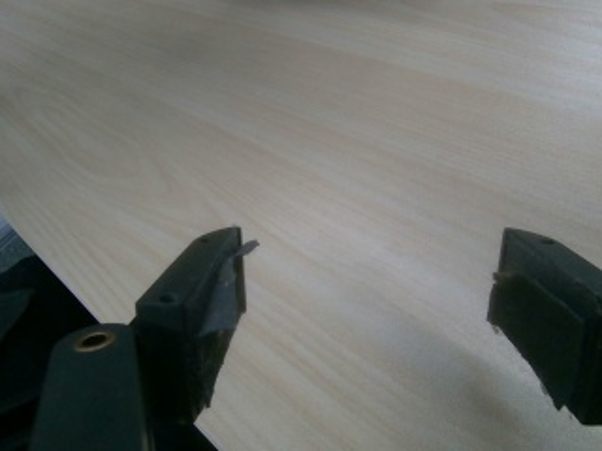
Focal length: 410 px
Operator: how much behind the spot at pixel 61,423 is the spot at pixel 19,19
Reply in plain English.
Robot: The extra depth of the spot at pixel 19,19 over the spot at pixel 61,423 is 13.6in.
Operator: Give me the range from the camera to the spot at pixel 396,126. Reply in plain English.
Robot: In camera coordinates, the spot at pixel 396,126 has a depth of 7.6in.
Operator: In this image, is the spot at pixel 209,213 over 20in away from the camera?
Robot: no
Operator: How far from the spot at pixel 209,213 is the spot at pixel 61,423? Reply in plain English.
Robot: The segment joining the spot at pixel 61,423 and the spot at pixel 209,213 has a length of 5.8in.
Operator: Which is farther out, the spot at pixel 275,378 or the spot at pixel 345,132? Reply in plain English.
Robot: Of the spot at pixel 275,378 and the spot at pixel 345,132, the more distant from the viewpoint is the spot at pixel 345,132.
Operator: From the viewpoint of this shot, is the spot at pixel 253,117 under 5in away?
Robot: no
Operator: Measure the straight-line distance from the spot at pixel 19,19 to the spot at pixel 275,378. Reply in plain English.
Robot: The Euclidean distance from the spot at pixel 19,19 to the spot at pixel 275,378 measures 17.1in.
